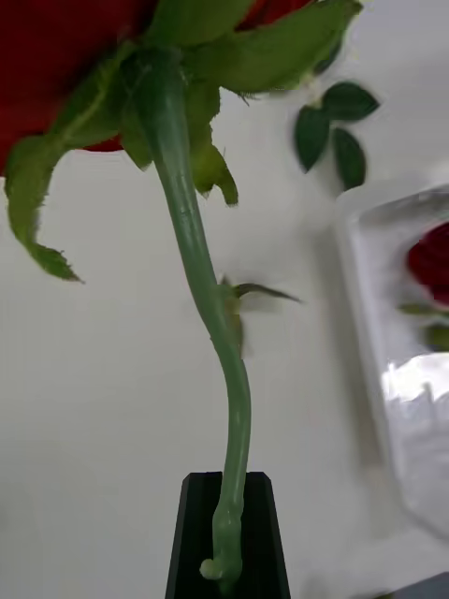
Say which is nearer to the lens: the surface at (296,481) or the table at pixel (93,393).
the table at pixel (93,393)

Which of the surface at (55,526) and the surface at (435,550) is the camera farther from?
the surface at (435,550)

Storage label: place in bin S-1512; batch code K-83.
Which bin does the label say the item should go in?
Bin S-1512

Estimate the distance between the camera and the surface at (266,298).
about 37.0 cm

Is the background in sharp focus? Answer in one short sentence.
No, the background looks soft and blurry.

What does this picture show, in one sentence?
A close-up of a red flower with a green stem above a white surface, with some loose green leaves and a clear or white tray holding another red flower to the right.

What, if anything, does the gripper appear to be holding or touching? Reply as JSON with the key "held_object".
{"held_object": "green stem of a red flower"}

